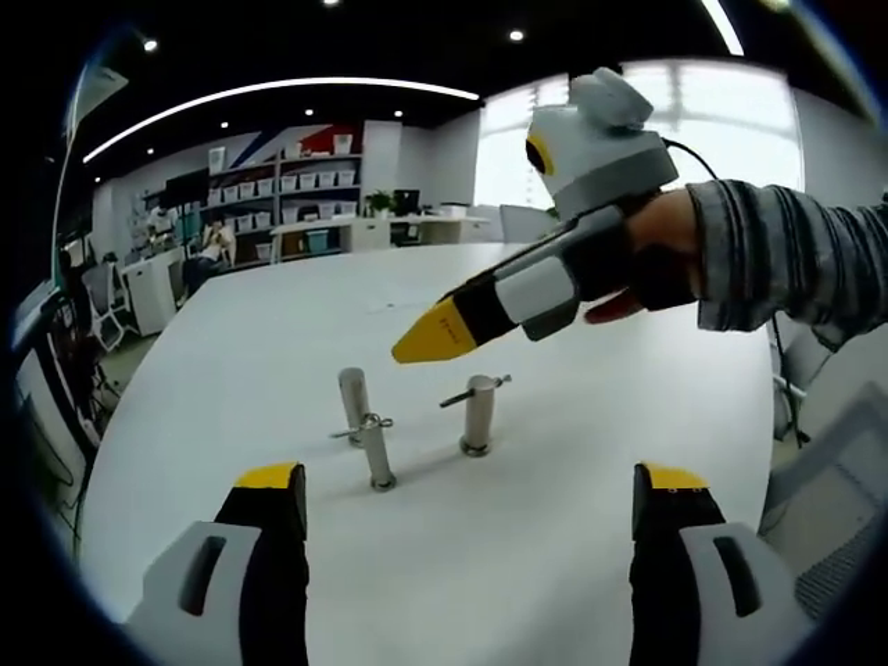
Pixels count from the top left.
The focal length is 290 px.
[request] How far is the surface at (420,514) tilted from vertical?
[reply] 90 degrees.
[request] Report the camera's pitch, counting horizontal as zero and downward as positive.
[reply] 25 degrees.
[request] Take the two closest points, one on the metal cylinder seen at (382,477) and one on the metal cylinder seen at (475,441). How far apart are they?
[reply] 6 cm.
